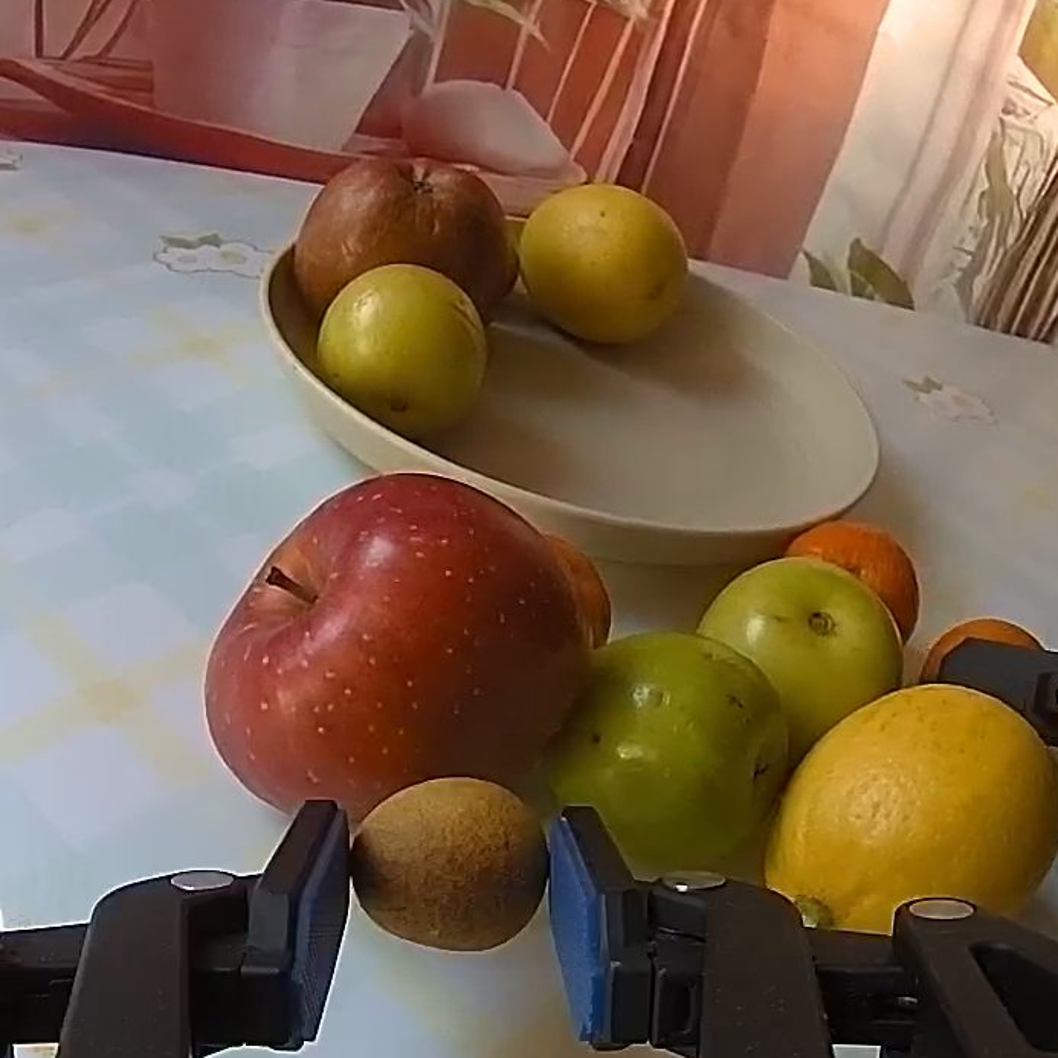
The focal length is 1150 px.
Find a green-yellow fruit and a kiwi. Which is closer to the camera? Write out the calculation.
Green-yellow fruit: at (400, 348), depth ≈ 29.6 cm
Kiwi: at (451, 864), depth ≈ 14.3 cm
Comparison: 14.3 < 29.6
Closer to the camera: kiwi
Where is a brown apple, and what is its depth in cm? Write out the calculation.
Location: (400, 234)
Edges: (295, 243), (510, 233)
Size in the image = √((510 − 295)² + (243 − 233)²) = 215 px
Real size ≈ 6.6 cm
Depth = focal length × real size ÷ size in the image = 1150 × 6.6 ÷ 215 = 35.3 cm
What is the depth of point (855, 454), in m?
0.334
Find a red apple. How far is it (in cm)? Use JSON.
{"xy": [397, 641], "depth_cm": 18.0}
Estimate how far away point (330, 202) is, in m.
0.335
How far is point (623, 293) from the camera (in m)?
0.370
